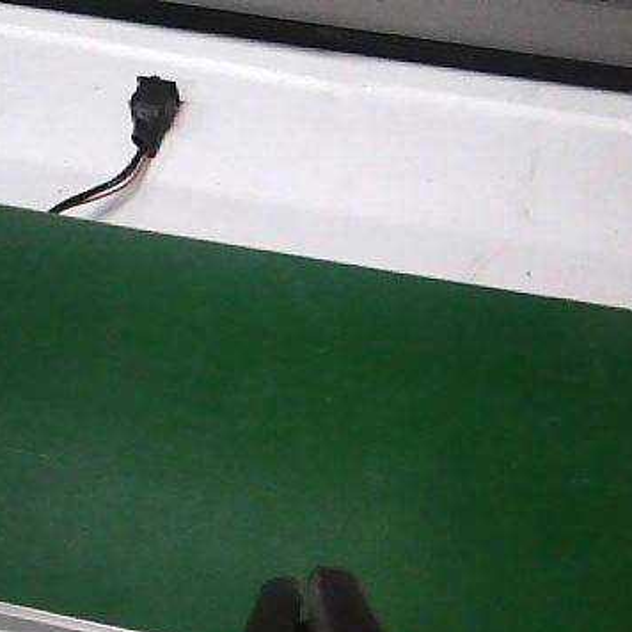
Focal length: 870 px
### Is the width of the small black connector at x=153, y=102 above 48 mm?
nope

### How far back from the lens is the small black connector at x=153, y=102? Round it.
Roughly 44 cm from the viewpoint.

